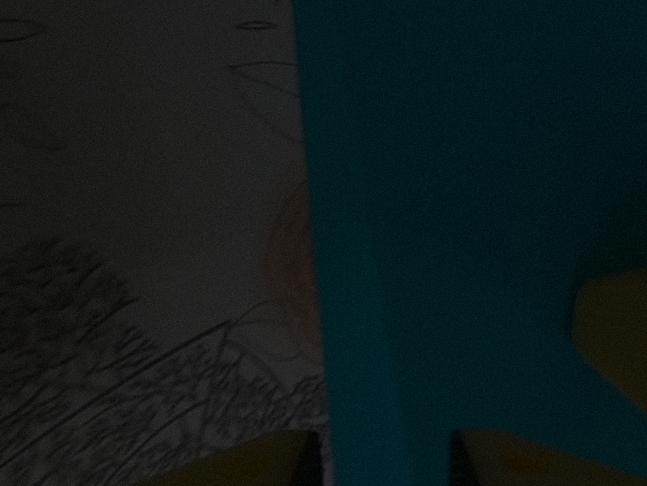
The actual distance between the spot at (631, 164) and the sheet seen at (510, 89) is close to 3.0 centimeters.
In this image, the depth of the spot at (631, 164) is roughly 14.1 centimeters.
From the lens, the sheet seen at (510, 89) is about 13.8 centimeters away.
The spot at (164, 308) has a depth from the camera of 12.4 centimeters.
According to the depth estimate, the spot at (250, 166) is 13.0 centimeters from the camera.
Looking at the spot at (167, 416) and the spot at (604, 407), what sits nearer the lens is the spot at (167, 416).
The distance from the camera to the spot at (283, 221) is 13.5 centimeters.
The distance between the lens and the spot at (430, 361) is 14.4 centimeters.
